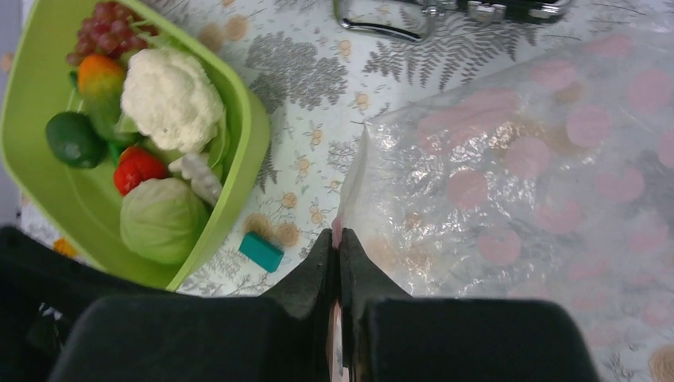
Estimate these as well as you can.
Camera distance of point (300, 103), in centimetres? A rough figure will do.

Close to 38 centimetres.

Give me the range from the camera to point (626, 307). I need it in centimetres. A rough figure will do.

28 centimetres or so.

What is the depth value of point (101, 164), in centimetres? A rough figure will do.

The depth is 47 centimetres.

